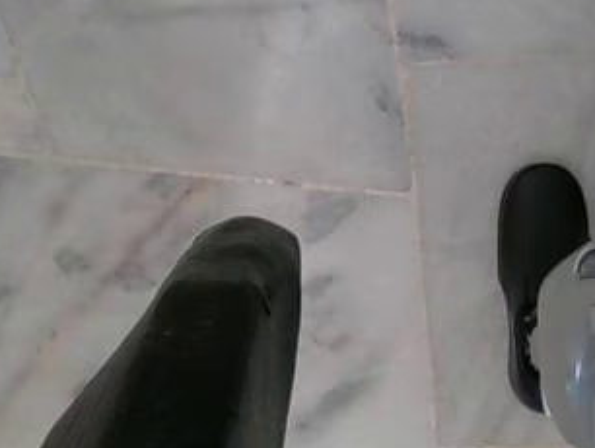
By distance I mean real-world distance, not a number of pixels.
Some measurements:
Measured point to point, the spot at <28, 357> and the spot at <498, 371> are 15.8 inches apart.
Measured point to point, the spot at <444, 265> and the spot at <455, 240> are 0.9 inches apart.
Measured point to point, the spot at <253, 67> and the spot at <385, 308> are 8.8 inches apart.
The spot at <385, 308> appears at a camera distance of 25.6 inches.
